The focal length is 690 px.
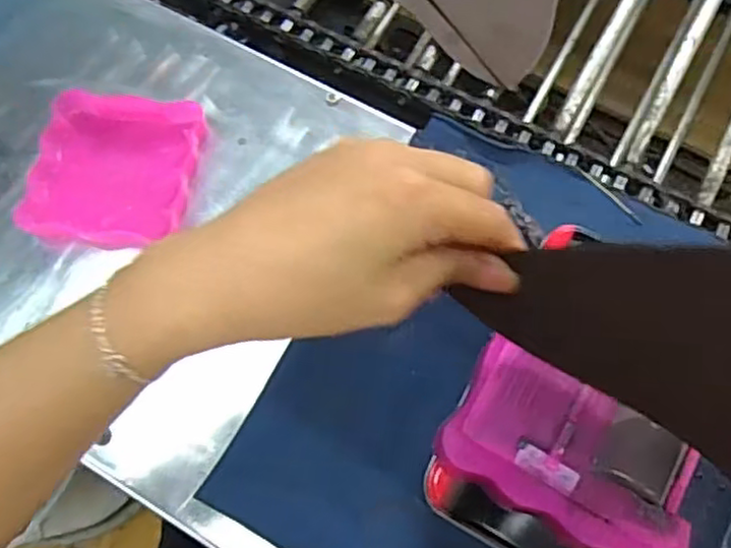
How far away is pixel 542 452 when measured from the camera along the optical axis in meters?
0.293

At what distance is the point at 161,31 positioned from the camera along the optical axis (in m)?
0.525

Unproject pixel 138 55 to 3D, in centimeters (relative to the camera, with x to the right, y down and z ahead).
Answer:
(-16.9, -16.6, 52.0)

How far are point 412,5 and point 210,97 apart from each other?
174mm

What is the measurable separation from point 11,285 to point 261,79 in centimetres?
22.2

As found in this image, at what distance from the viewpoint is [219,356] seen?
2.651 feet

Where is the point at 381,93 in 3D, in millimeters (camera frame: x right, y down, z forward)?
(14, -141, 525)

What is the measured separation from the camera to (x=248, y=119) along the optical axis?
1.653ft

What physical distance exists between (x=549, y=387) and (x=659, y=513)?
6.5 cm

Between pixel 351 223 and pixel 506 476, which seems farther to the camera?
pixel 506 476

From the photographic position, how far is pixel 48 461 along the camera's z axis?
11.19 inches

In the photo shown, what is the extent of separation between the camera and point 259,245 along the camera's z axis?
9.13 inches

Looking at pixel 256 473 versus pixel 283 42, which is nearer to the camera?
pixel 256 473

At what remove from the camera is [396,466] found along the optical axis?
0.417 meters

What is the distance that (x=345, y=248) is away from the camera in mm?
230

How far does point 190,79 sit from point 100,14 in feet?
0.300

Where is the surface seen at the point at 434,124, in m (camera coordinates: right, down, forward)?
(0.050, -0.108, 0.485)

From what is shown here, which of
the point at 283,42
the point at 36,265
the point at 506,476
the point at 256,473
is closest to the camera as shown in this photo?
the point at 506,476

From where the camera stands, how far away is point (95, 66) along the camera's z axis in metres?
0.519

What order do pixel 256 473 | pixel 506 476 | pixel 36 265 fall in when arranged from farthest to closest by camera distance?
pixel 36 265 → pixel 256 473 → pixel 506 476

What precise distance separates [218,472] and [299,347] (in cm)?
8.6

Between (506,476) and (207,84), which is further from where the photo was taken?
(207,84)

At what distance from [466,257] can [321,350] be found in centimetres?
19.0
